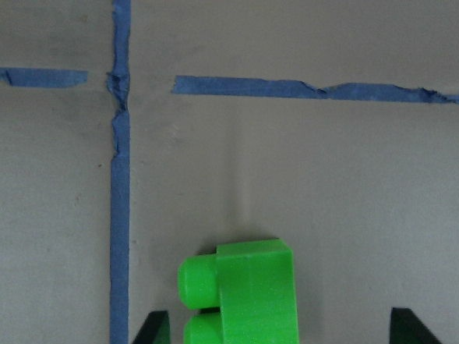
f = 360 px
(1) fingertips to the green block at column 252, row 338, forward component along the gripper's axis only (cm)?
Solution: 1.4 centimeters
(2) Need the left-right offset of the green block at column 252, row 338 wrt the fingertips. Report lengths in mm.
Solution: left by 11 millimeters
